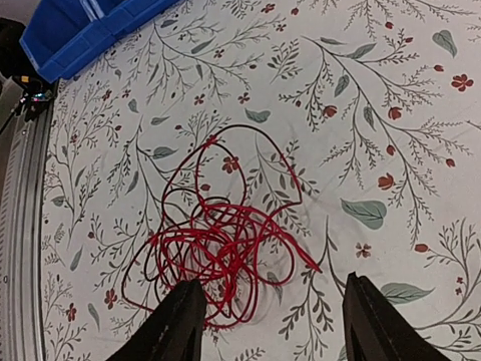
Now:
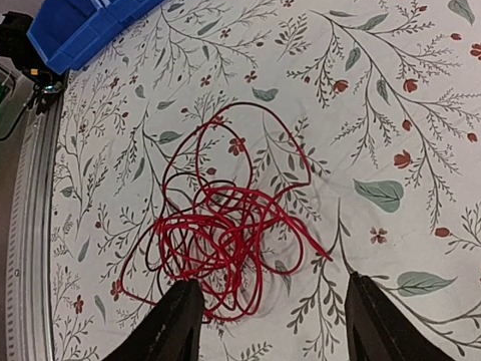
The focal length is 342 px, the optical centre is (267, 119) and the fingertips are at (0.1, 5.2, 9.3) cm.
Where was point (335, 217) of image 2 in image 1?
[323, 233]
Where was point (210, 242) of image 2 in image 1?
[206, 254]
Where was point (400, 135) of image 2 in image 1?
[384, 159]
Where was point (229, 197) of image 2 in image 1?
[223, 212]
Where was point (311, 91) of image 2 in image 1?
[301, 115]
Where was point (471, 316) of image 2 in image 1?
[447, 323]
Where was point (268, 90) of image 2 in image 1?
[260, 112]
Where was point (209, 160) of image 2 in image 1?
[203, 177]
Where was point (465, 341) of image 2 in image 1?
[442, 345]
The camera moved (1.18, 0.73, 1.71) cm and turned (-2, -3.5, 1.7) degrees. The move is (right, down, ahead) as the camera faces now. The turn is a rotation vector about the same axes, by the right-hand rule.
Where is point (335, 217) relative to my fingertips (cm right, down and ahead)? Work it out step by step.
Same point in image 1: (323, 233)
Lens distortion: too large to triangulate
Depth: about 20.4 cm
Right of the camera: about 4.2 cm
Down from the camera: about 6.1 cm
Offset = (right, down, depth) - fingertips = (4.2, 6.1, 20.4) - (0.1, 5.2, 9.3) = (4.1, 0.9, 11.1) cm
Between the fingers? no
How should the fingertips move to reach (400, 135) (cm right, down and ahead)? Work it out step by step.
Same point in image 1: (384, 159)
Lens distortion: small
Without the rotation = (384, 159) rotated by (2, 3.5, -1.7) degrees = (408, 144)
Parallax in y = 144 - 135 = 9 px, too small to triangulate
Depth: about 20.9 cm
Right of the camera: about 8.6 cm
Down from the camera: about 1.1 cm
Offset = (right, down, depth) - fingertips = (8.6, 1.1, 20.9) - (0.1, 5.2, 9.3) = (8.5, -4.1, 11.6) cm
Between the fingers? no
